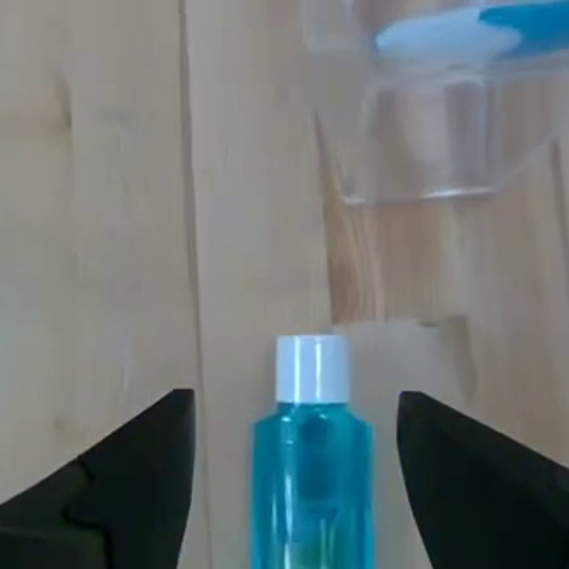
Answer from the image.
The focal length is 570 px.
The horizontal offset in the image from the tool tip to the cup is 53 mm right.
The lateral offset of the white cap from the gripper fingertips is 10 mm right.
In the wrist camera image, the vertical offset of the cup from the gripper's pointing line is 42 mm up.
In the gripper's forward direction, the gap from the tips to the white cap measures 51 mm.
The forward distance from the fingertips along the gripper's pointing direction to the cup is 98 mm.
